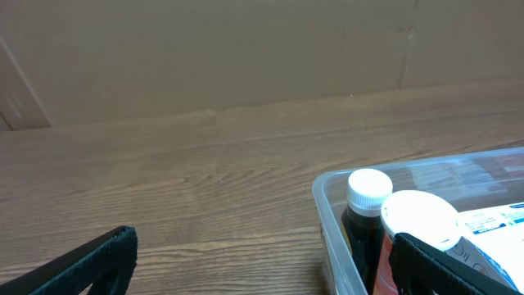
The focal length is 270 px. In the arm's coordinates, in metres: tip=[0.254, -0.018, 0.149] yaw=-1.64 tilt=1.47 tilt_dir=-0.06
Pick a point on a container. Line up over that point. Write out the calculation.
Container: at (476, 179)
Where the gripper would land: below the picture
Gap right in the picture: about 0.180 m
Gap up in the picture: about 0.118 m
Picture right, in the arm's axes = (cos(yaw), sin(yaw)) = (cos(-1.64), sin(-1.64)) = (-0.069, -0.998)
Picture up, in the arm's axes = (-sin(yaw), cos(yaw)) = (0.998, -0.069)
Move = gap right * picture right + gap up * picture up = 0.180 * (-0.069, -0.998) + 0.118 * (0.998, -0.069) = (0.105, -0.188) m
New position = tip + move = (0.254, -0.018) + (0.105, -0.188) = (0.359, -0.206) m
Length of the move = sqrt(0.105^2 + (-0.188)^2) = 0.215 m
Lined up to begin with (within 0.02 m)? 0.215 >= 0.02, so no
